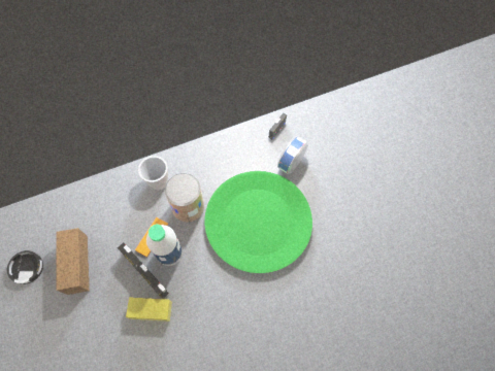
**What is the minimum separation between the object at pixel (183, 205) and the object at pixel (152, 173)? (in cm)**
3 centimetres

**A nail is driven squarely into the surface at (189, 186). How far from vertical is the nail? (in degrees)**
0 degrees

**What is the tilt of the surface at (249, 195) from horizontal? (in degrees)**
2 degrees

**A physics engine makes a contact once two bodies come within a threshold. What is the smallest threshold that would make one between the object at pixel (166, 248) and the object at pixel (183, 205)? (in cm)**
5 centimetres

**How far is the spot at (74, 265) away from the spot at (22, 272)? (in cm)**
14 centimetres

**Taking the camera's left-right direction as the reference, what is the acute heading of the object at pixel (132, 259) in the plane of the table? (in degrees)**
45 degrees

